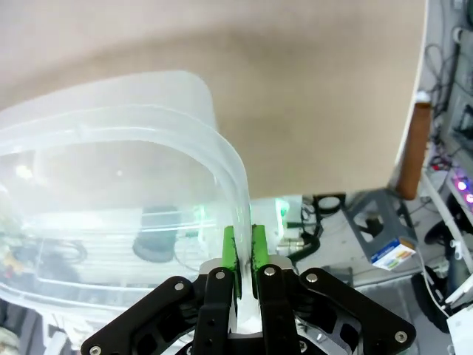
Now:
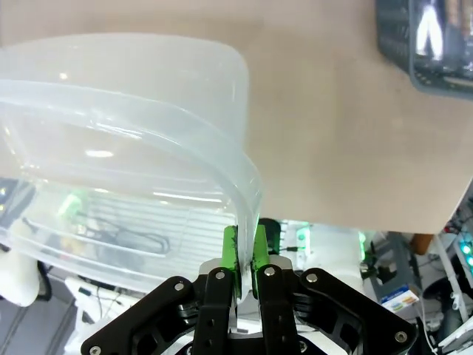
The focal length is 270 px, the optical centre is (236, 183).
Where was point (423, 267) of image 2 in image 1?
[417, 212]
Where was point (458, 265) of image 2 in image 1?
[455, 206]
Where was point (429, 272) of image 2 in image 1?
[426, 216]
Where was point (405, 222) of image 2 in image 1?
[309, 179]
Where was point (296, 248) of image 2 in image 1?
[198, 234]
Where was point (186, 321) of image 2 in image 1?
on the gripper
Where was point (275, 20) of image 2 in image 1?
out of view
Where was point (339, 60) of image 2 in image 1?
out of view
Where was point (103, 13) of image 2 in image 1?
out of view
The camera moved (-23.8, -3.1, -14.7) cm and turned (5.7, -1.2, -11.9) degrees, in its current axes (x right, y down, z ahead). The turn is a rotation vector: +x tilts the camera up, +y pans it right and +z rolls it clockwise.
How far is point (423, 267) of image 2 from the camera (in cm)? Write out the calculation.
Match in image 1: (417, 212)
Lens distortion: too large to triangulate
Depth ≈ 176.0 cm
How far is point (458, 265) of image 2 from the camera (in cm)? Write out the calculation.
Match in image 1: (455, 206)
Lens distortion: too large to triangulate
Depth ≈ 149.0 cm
